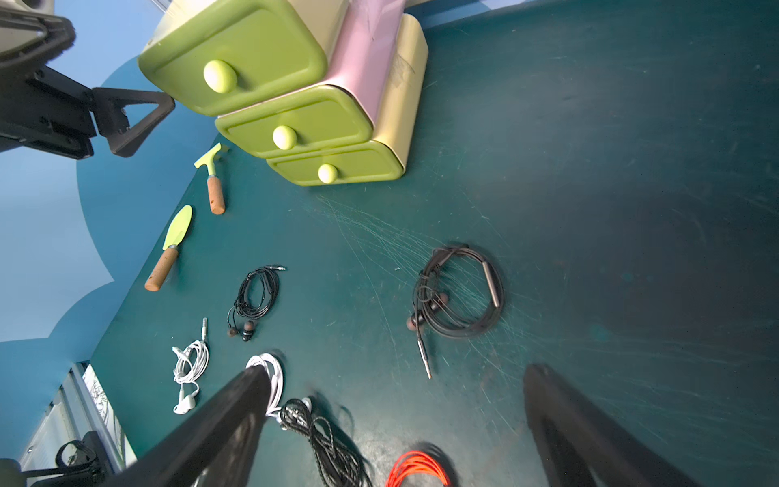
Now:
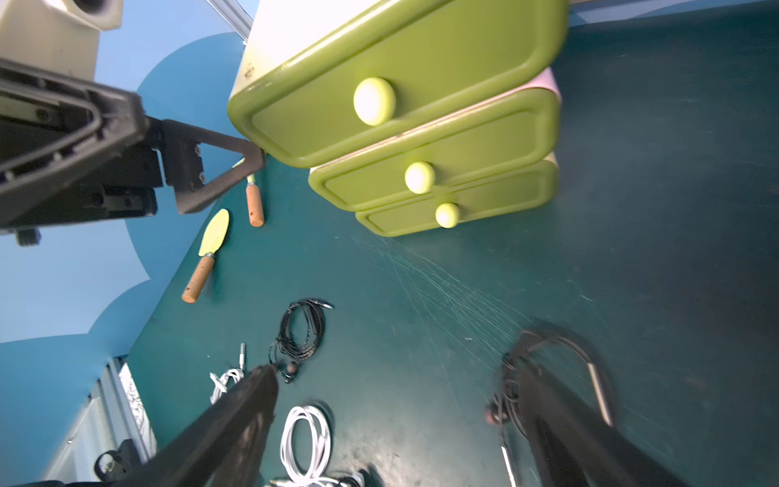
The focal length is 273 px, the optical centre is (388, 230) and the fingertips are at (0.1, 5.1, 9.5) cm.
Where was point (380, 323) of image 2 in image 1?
[327, 273]
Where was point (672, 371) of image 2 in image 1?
[542, 258]
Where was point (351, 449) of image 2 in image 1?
[301, 381]
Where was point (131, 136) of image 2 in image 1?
[67, 41]
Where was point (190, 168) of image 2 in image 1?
[118, 121]
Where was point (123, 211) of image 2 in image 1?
[65, 146]
